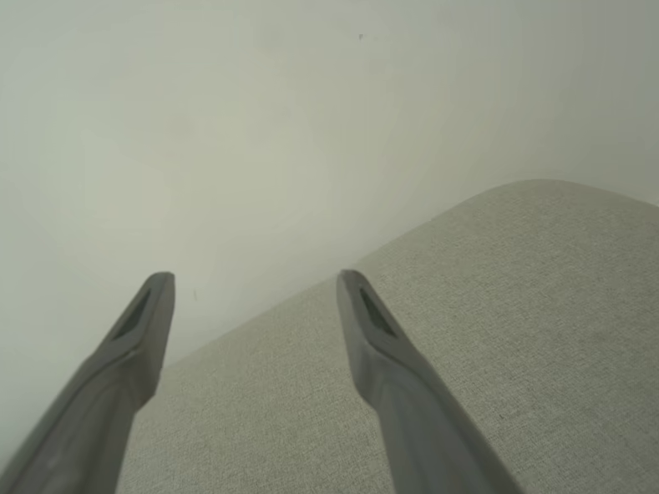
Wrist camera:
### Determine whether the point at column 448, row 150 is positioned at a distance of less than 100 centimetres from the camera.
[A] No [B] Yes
B

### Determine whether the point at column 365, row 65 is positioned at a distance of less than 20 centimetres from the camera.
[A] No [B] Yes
A

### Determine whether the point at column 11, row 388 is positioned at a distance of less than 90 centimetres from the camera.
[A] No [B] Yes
B

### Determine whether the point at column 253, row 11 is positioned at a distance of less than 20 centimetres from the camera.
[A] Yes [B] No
B

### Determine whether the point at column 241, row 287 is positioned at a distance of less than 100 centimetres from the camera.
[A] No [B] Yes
B

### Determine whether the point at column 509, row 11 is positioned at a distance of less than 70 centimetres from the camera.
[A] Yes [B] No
A

